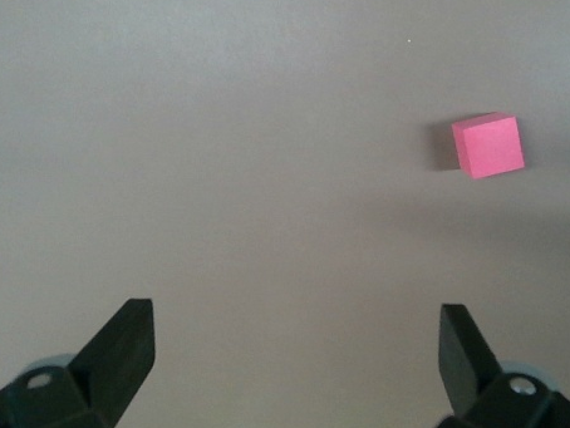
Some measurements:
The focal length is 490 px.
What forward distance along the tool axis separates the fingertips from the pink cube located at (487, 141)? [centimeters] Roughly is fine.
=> For the fingertips to be even with the pink cube located at (487, 141), the arm must advance 38 cm.
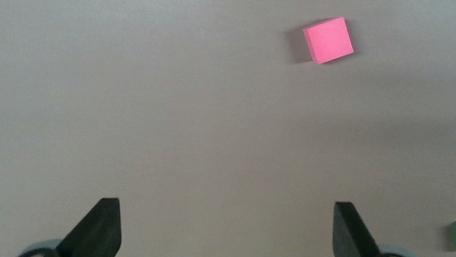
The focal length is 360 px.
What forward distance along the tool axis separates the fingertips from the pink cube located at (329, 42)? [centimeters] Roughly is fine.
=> For the fingertips to be even with the pink cube located at (329, 42), the arm must advance 41 cm.
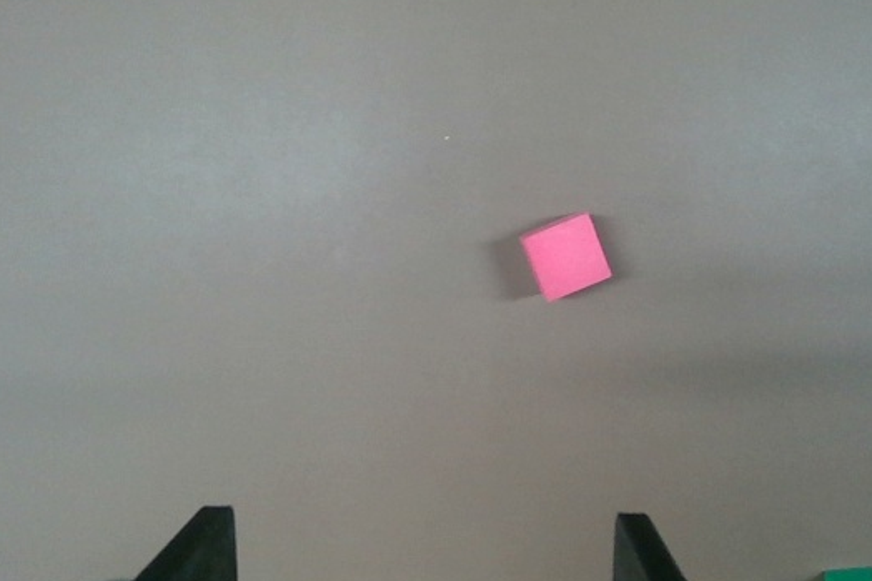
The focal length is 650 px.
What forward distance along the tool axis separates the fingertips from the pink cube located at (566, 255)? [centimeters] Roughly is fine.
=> For the fingertips to be even with the pink cube located at (566, 255), the arm must advance 40 cm.
